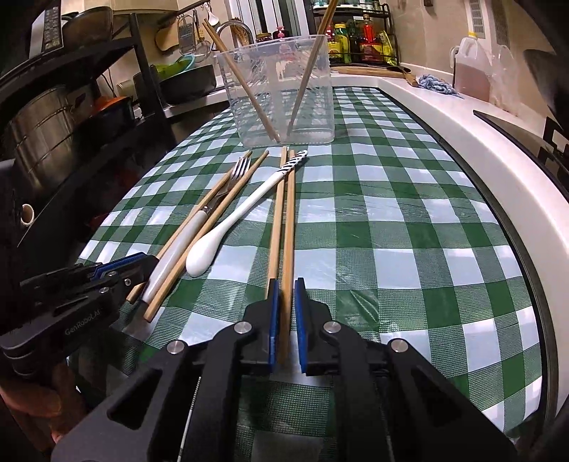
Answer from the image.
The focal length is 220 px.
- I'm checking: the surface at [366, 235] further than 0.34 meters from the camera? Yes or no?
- No
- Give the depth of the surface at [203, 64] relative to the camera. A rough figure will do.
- Estimated at 0.95 meters.
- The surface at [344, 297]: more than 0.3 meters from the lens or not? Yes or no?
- No
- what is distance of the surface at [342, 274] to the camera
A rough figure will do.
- Close to 0.14 meters.
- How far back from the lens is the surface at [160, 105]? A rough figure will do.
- I'd say 0.66 meters.
